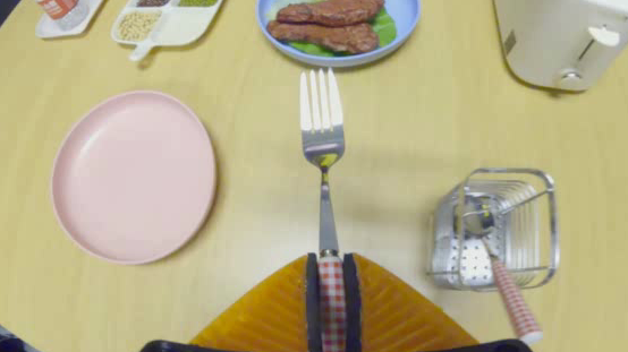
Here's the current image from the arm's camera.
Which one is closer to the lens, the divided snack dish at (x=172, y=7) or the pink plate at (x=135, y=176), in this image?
The pink plate.
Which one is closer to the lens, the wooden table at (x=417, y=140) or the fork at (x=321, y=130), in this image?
The fork.
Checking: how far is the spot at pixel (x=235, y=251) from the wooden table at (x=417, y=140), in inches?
8.8 inches.
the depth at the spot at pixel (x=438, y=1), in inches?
16.8 inches.
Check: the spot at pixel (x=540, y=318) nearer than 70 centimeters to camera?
Yes.
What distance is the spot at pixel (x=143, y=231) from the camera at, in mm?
347 millimeters.
